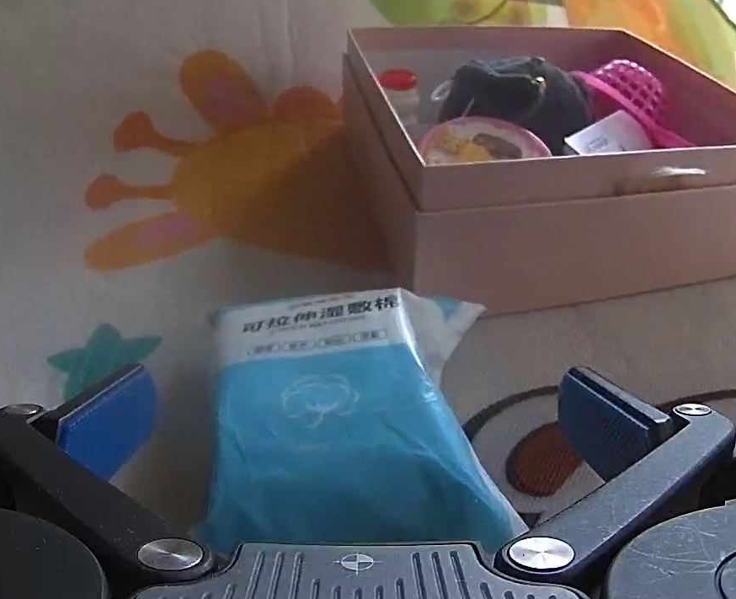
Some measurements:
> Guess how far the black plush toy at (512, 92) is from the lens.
26.3 centimetres
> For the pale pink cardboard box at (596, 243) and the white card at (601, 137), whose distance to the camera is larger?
the white card
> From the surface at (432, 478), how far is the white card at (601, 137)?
22.1 centimetres
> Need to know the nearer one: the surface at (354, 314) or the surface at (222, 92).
the surface at (354, 314)
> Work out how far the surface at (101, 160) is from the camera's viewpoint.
34.9 centimetres
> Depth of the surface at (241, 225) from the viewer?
31.3 centimetres
